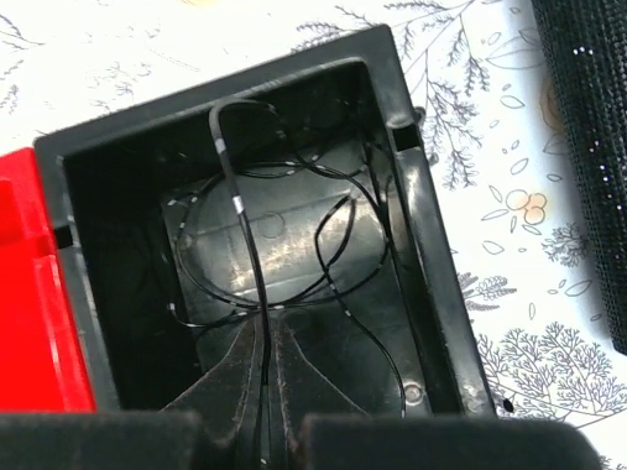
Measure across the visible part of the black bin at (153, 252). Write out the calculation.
Actual span: about 11.7 cm
Edge pixels: (76, 316), (441, 219)
Apparent span = sqrt((441 - 76)^2 + (316 - 219)^2) = 378 px
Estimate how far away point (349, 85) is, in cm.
15.6
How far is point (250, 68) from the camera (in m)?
0.15
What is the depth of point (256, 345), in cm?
11.9
